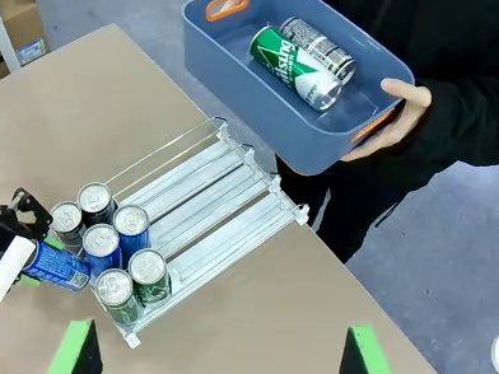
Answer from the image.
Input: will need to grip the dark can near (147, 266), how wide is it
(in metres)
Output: About 0.048 m
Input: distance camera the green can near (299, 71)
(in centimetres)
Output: About 57.0 cm
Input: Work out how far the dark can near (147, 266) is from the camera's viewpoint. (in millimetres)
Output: About 618 mm
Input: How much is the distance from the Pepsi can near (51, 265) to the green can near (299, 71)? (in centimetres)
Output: About 41.4 cm
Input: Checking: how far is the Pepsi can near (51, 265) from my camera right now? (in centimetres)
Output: About 58.3 cm
